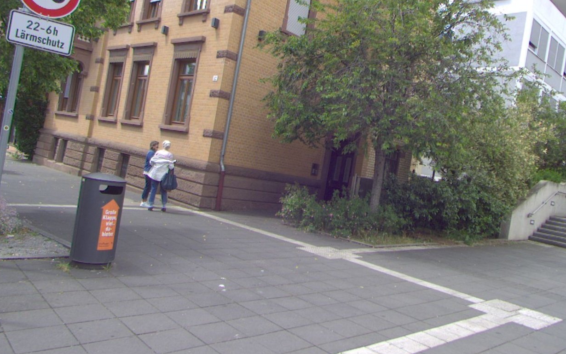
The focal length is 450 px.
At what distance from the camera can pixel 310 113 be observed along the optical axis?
33.1 ft

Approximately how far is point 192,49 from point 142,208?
4.91 meters

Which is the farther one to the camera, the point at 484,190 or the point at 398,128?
the point at 484,190

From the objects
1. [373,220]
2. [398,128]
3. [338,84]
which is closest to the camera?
[398,128]

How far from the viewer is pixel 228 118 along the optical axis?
42.2 ft

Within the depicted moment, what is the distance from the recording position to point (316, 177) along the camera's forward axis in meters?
15.7

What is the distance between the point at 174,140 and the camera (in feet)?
45.8

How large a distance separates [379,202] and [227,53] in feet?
18.6

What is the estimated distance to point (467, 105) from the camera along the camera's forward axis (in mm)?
10010

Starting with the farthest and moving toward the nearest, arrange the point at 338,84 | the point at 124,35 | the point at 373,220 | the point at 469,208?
the point at 124,35
the point at 469,208
the point at 373,220
the point at 338,84

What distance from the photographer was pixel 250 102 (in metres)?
13.3

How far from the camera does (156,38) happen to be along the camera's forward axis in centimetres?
1542

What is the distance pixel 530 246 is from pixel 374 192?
5.51 meters

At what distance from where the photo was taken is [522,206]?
46.0 ft

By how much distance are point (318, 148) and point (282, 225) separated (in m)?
2.56

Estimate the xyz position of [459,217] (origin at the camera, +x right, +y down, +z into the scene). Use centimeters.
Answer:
(491, 111, 1231)

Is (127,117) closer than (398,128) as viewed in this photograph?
No

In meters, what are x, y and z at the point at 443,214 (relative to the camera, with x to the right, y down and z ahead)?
(4.12, 0.93, 11.37)

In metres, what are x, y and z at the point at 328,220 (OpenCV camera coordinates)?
(1.13, 1.01, 11.04)

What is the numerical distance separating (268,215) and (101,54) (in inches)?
396

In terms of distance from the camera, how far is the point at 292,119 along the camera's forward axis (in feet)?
34.2

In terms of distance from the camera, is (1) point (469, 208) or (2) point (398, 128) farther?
(1) point (469, 208)

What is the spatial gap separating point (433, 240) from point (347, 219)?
2.42 metres
